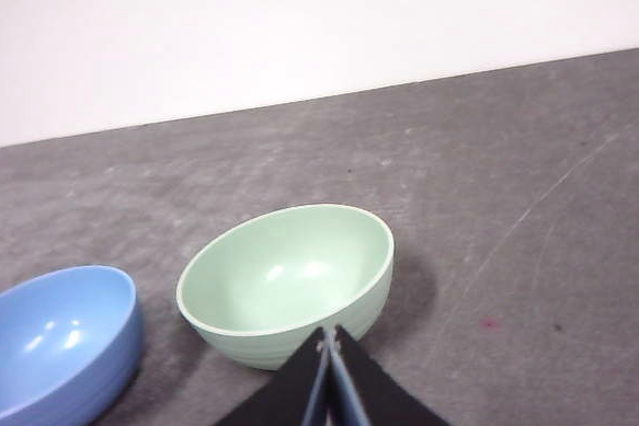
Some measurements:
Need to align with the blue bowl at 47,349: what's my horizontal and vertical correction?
Go 20.0 centimetres to the left and 12.5 centimetres down.
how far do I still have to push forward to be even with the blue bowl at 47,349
18.6 centimetres along the approach axis.
